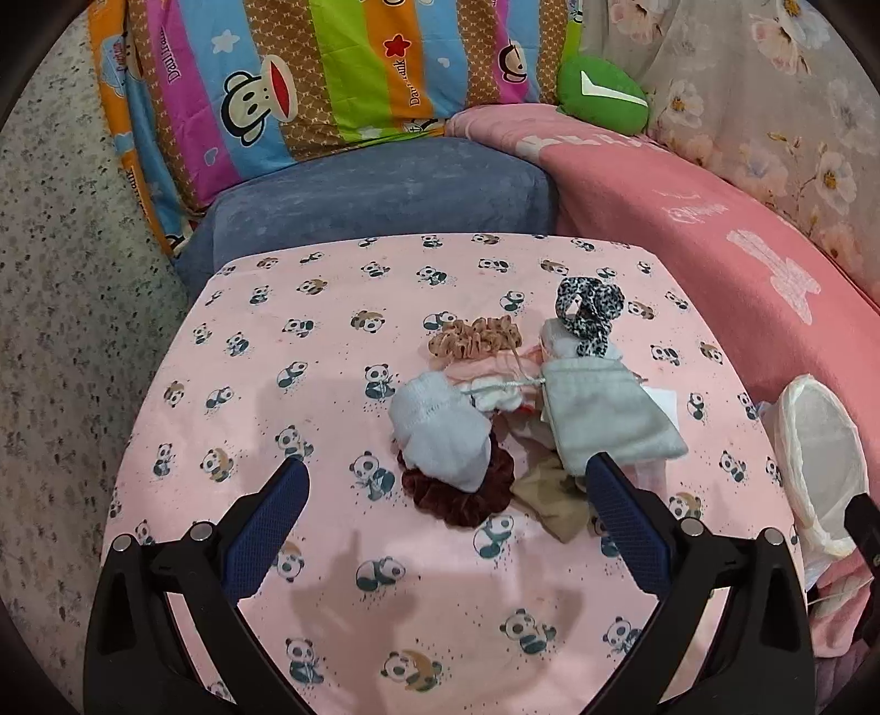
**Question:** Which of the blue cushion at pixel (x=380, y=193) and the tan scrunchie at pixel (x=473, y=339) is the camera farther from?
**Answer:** The blue cushion.

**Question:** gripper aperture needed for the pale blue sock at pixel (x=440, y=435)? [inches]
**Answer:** 1.9 in.

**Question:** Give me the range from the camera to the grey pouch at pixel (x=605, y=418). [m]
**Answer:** 0.177 m.

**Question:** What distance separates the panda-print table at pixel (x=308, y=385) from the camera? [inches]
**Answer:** 10.8 in.

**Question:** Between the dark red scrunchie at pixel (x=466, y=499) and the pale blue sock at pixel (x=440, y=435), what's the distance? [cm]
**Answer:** 5.4 cm.

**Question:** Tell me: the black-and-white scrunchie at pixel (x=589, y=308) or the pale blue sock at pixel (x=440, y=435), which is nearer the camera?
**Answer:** The pale blue sock.

